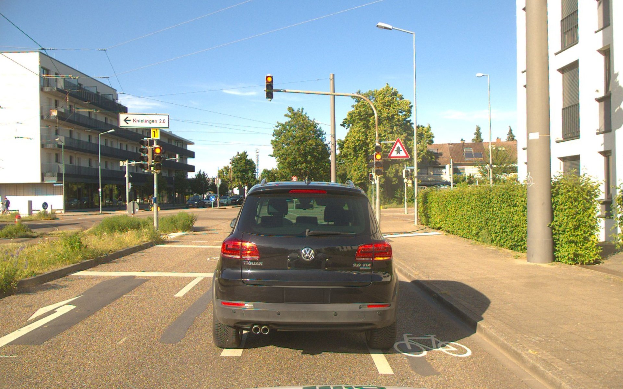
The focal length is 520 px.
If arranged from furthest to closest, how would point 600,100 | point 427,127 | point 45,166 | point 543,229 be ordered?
point 45,166 → point 427,127 → point 600,100 → point 543,229

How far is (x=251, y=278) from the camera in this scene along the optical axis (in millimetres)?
4683

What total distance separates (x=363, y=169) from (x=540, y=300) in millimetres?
42525

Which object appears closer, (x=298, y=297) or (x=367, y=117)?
(x=298, y=297)

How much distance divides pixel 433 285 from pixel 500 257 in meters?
3.97

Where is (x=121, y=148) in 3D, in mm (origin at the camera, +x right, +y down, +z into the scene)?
(-29013, -6062, 78000)

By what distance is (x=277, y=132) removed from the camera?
224ft

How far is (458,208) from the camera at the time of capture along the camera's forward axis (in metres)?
17.5

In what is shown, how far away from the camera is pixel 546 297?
723 centimetres

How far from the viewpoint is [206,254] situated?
13.7m

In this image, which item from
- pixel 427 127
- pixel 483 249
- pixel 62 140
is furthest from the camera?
pixel 62 140

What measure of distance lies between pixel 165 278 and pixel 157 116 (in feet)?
36.2

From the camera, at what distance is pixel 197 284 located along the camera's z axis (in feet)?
29.7

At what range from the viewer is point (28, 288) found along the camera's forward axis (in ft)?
27.6

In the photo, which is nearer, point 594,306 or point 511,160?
point 594,306

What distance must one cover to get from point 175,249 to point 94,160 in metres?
59.2

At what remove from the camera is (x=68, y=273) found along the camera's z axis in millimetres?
9894

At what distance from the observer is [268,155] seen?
69.9 m

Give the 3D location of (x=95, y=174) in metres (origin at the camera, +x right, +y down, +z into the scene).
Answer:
(-27.24, -1.92, 64.67)

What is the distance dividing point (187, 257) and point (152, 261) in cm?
105

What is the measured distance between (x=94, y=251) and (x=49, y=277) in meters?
2.25

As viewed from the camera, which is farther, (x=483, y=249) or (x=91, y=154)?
(x=91, y=154)

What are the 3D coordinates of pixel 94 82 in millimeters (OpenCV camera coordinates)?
(-29102, -13689, 68798)
